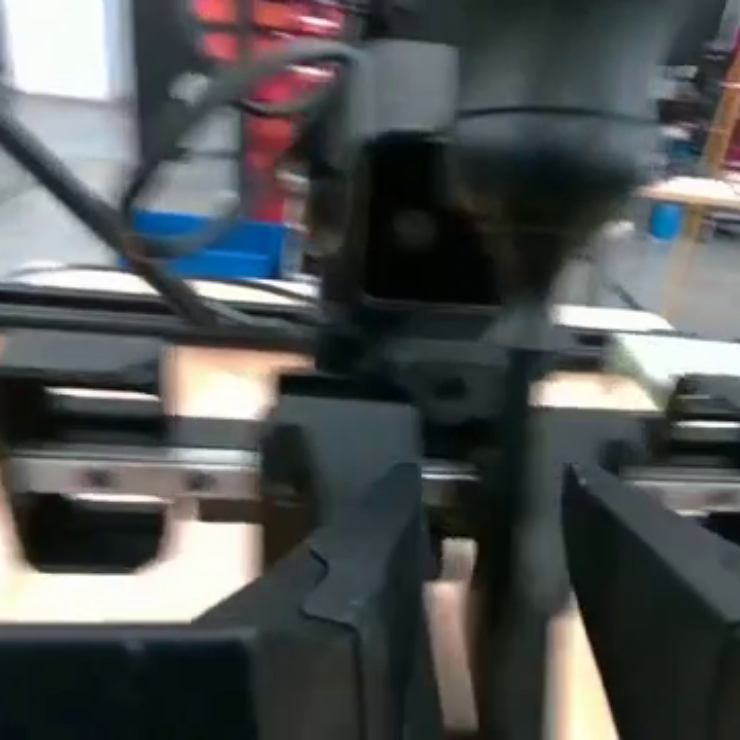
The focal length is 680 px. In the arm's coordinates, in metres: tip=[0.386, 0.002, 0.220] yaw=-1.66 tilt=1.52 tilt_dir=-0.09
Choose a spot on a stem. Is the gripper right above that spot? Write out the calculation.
Stem: pixel (523, 512)
Going straight down, the gripper lands at: (485, 534)
Gap right in the picture ≈ 0.006 m
Gap up in the picture ≈ 0.004 m
Picture right, in the arm's axes = (cos(yaw), sin(yaw)) = (cos(-1.66), sin(-1.66)) = (-0.089, -0.996)
Picture up, in the arm's axes = (-sin(yaw), cos(yaw)) = (0.996, -0.089)
Move = gap right × picture right + gap up × picture up = 0.006 × (-0.089, -0.996) + 0.004 × (0.996, -0.089) = (0.003, -0.006) m
New position = tip + move = (0.386, 0.002) + (0.003, -0.006) = (0.389, -0.004) m
Length of the move = √(0.003² + (-0.006)²) = 0.007 m
Lined up (within 0.02 m)? 0.007 < 0.02, so yes
